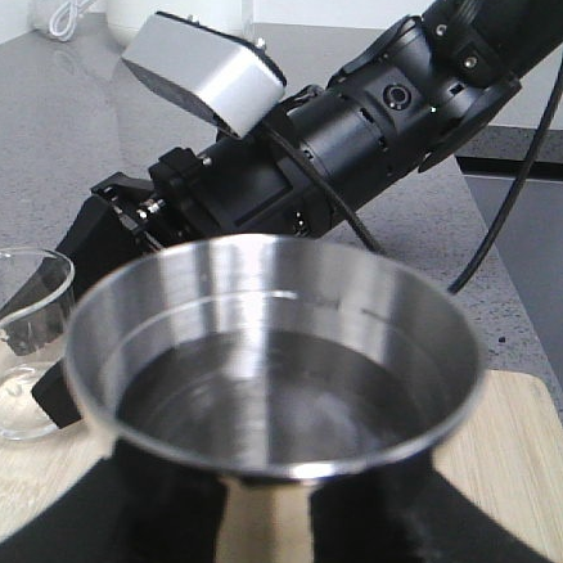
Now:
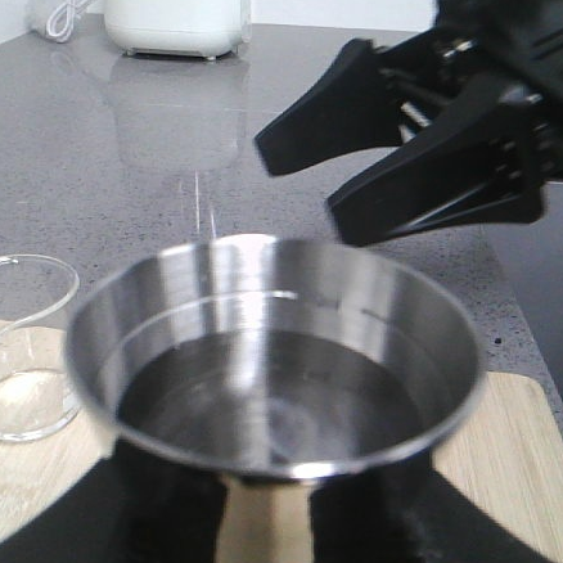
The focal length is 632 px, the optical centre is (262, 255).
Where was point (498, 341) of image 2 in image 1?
[502, 340]
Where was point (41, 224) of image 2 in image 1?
[45, 222]
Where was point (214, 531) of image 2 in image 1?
on the gripper
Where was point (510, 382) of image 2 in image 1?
[515, 381]
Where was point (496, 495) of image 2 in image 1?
[501, 493]
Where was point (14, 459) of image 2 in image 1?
[20, 456]
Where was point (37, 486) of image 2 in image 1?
[43, 483]
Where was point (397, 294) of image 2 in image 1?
moved
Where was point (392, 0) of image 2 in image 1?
out of view
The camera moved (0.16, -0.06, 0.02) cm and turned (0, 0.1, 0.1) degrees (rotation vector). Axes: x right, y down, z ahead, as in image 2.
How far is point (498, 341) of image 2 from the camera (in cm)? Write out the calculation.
Same point in image 1: (502, 340)
Lens distortion: small
With the camera's turn undone = (502, 340) rotated by (0, -0.1, -0.1) degrees = (501, 340)
Shift in x = 501 - 498 = 3 px, too small to triangulate
Depth by eye: about 35.9 cm
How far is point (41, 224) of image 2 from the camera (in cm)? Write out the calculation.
Same point in image 1: (45, 222)
Lens distortion: small
With the camera's turn undone = (45, 222) rotated by (0, -0.1, -0.1) degrees = (44, 222)
Shift in x = 44 - 41 = 3 px, too small to triangulate
Depth by eye: about 46.5 cm
